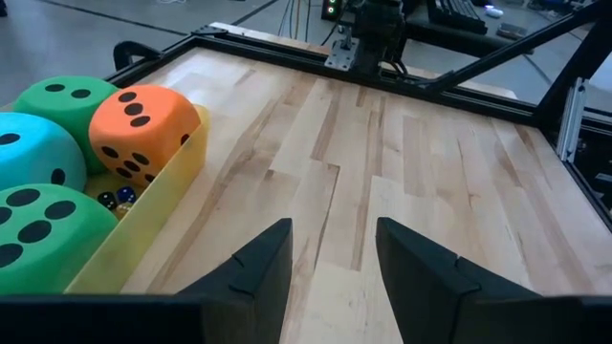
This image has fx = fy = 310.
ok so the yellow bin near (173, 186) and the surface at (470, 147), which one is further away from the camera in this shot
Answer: The surface at (470, 147)
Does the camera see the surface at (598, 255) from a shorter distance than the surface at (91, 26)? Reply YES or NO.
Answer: YES
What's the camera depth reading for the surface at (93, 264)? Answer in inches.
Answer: 8.0 inches
